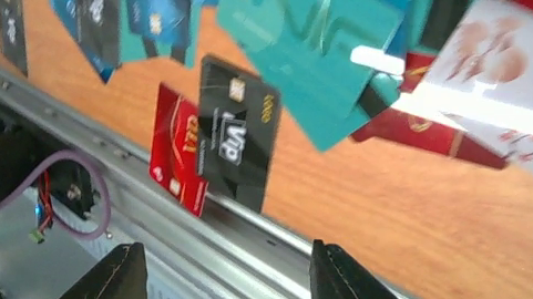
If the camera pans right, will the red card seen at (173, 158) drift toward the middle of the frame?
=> No.
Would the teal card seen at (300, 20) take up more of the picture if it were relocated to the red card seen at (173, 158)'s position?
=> No.
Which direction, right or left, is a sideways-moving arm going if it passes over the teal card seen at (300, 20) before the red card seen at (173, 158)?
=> Left.
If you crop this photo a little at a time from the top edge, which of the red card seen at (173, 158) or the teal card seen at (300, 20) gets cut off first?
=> The teal card.
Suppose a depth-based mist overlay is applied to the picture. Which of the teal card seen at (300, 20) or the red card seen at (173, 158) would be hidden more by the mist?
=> The red card.
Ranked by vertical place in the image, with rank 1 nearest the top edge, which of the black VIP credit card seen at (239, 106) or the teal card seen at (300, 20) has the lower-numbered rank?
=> The teal card.
